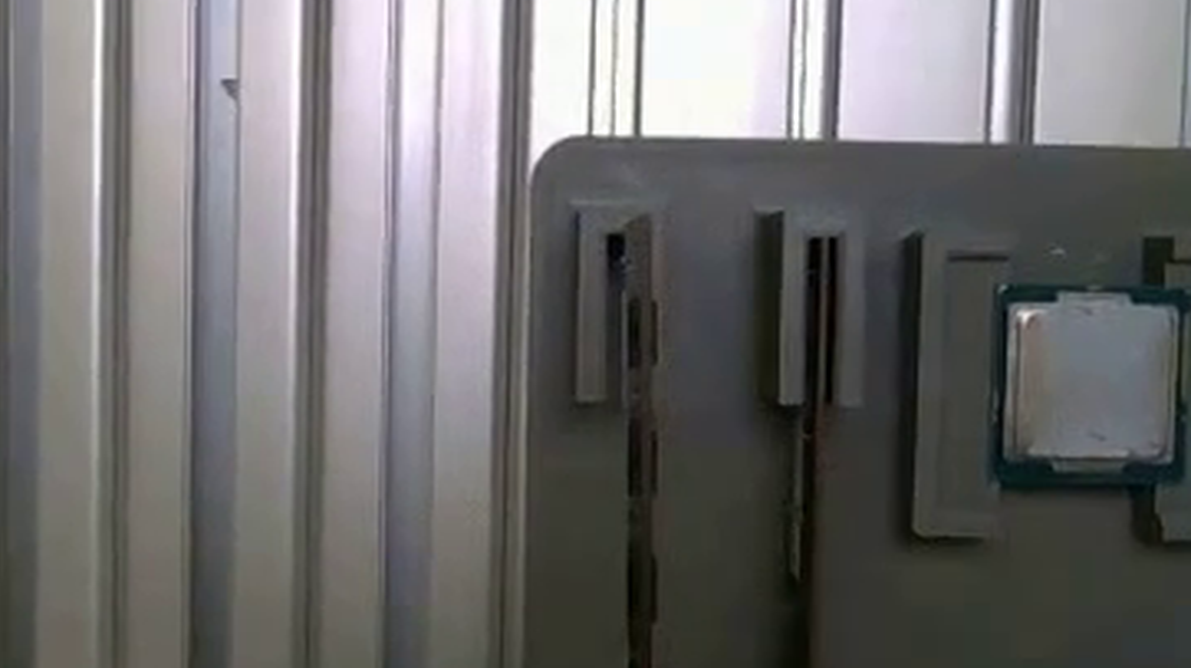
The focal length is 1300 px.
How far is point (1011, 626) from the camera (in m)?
0.254
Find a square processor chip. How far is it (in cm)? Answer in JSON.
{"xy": [1087, 357], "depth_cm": 23.9}
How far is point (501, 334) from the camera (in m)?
0.257
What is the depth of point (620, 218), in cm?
24.1
